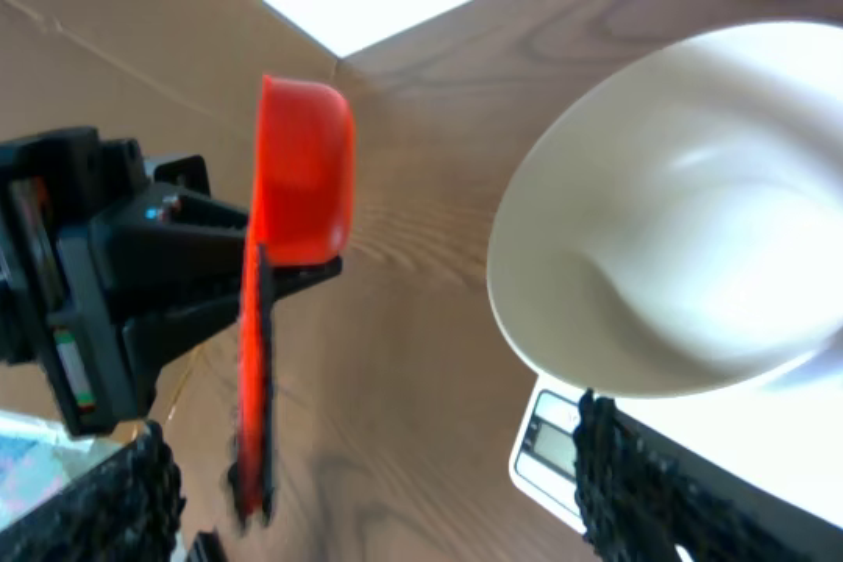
### Does the white bowl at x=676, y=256 lie left or right of the jaws?
right

### Where along the depth axis is the white bowl, counting from the camera?
0.257 metres

